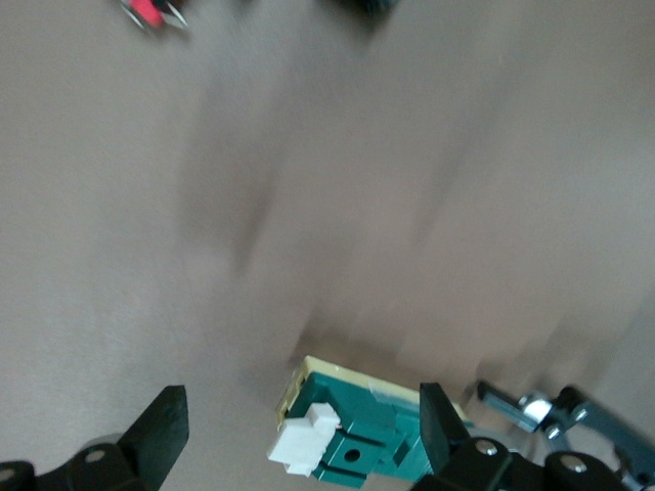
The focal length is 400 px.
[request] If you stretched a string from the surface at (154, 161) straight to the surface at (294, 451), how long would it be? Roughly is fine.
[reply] 15 centimeters
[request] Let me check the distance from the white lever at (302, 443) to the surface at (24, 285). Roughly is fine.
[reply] 15 centimeters
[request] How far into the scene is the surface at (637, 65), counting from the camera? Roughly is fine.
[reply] 22 centimeters
